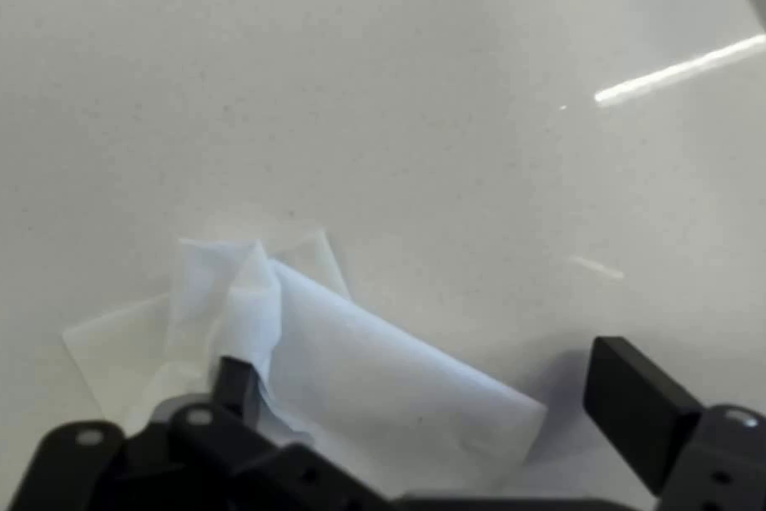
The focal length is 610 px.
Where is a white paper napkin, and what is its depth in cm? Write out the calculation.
Location: (425, 428)
Edges: (124, 309), (544, 409)
Apparent size = √((544 - 124)² + (409 - 309)²) = 432 px
True size ≈ 12.2 cm
Distance from the camera = focal length × true size / apparent size = 610 × 12.2 / 432 = 17.2 cm
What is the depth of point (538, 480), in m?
0.181
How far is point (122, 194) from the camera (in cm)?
16.6
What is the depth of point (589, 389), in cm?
15.9
